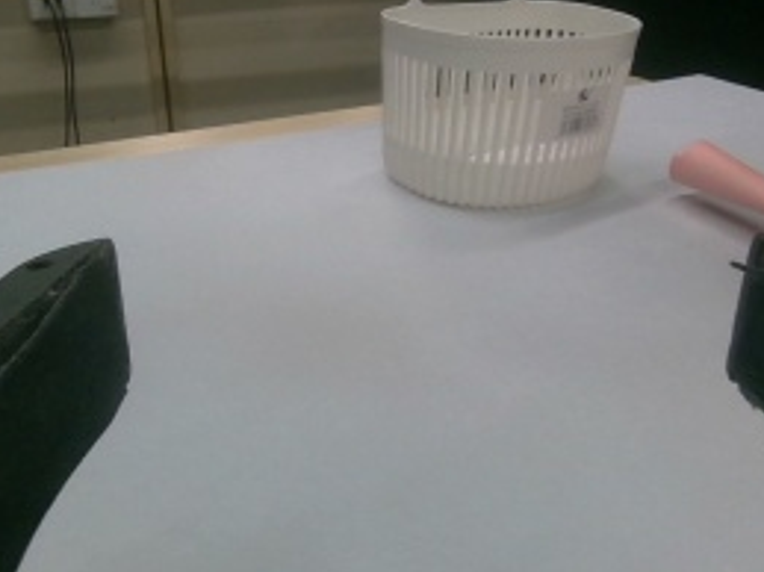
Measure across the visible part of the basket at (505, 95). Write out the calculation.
Physical span ≈ 14.3 cm
Edges: (382, 36), (621, 98)
Span in the image = √((621 − 382)² + (98 − 36)²) = 247 px
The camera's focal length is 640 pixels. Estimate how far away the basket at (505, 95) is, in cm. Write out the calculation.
Distance = focal length × physical span / span in the image = 640 × 14.3 / 247 = 37.1 cm
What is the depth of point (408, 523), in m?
0.188
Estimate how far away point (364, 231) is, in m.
0.347
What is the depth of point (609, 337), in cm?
26.9
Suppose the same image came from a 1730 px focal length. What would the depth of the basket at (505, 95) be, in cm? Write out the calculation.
Distance = focal length × physical span / span in the image = 1730 × 14.3 / 247 = 100.2 cm
